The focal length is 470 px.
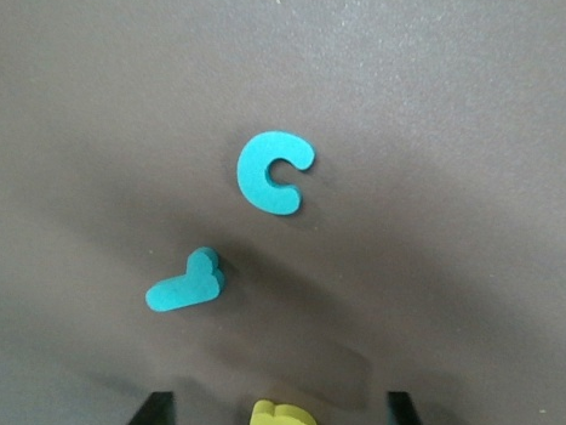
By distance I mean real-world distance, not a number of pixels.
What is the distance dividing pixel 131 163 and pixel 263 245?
0.164ft

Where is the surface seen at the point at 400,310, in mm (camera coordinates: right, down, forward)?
(39, 32, 151)

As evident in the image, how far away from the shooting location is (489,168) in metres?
0.14

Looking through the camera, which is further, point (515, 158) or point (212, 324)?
point (212, 324)

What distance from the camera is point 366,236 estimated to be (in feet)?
0.49

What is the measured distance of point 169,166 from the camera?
0.15 m

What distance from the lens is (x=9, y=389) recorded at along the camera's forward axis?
0.579ft

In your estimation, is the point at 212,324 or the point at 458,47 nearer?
the point at 458,47

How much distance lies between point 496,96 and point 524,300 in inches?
2.55

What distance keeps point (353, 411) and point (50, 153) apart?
13.3 centimetres

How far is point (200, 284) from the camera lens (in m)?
0.15

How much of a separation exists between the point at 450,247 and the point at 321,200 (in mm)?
43

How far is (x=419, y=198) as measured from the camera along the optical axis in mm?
144

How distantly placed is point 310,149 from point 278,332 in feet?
0.21

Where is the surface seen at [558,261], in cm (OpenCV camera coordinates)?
(8.6, 1.5, 14.2)

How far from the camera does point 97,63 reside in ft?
0.49

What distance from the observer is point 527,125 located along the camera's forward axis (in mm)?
136

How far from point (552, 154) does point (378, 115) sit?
5.3cm

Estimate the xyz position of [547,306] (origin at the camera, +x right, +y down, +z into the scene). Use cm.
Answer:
(8.5, 3.0, 14.5)

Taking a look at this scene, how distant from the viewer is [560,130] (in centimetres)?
13.5
